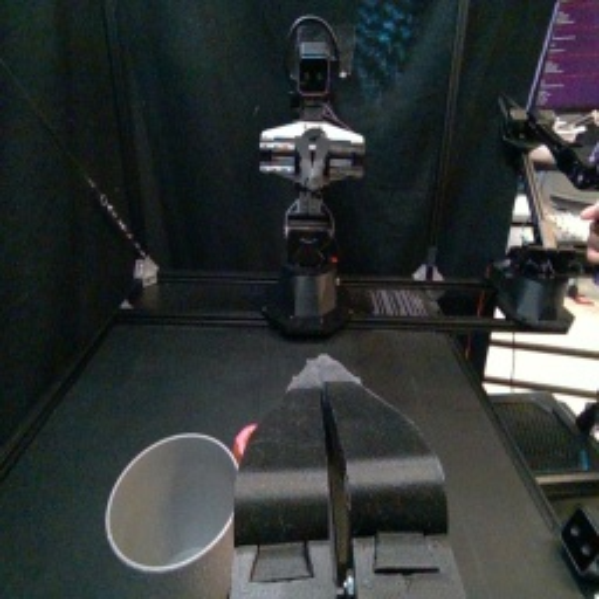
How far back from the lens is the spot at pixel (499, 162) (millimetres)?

The spot at pixel (499, 162) is at a depth of 913 mm.

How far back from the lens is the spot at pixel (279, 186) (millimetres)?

The spot at pixel (279, 186) is at a depth of 973 mm.

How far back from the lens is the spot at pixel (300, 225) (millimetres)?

The spot at pixel (300, 225) is at a depth of 717 mm.

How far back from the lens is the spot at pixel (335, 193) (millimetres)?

The spot at pixel (335, 193) is at a depth of 968 mm.

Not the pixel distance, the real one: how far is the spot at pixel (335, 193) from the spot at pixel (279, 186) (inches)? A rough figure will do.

The distance separating the spot at pixel (335, 193) and the spot at pixel (279, 186) is roughly 6 in.

